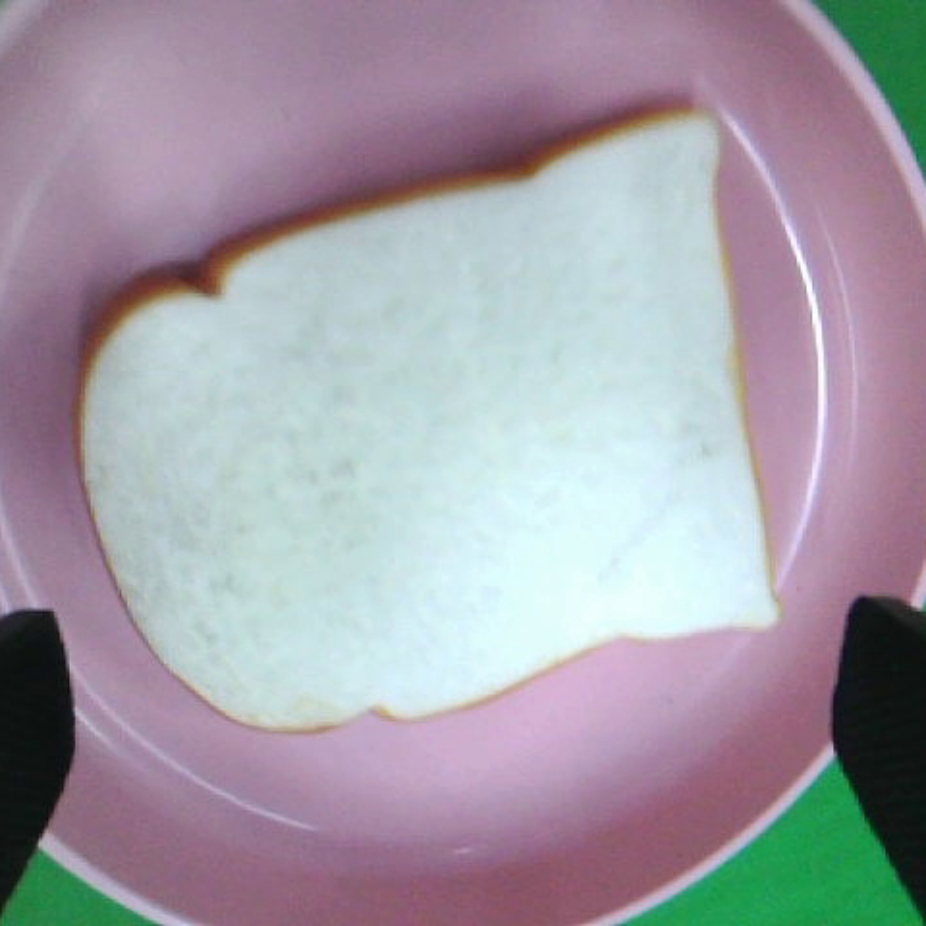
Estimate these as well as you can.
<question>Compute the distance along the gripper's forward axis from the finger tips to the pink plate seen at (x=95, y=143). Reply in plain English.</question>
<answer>The forward distance from the fingertips along the gripper's axis to the pink plate seen at (x=95, y=143) is 7.7 cm.</answer>
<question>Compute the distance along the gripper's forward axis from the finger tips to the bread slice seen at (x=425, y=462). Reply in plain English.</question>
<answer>The forward distance from the fingertips along the gripper's axis to the bread slice seen at (x=425, y=462) is 7.0 cm.</answer>
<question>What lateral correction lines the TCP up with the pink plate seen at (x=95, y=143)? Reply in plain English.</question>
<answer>To line the gripper up with the pink plate seen at (x=95, y=143), it needs to move 6.3 cm to the left.</answer>
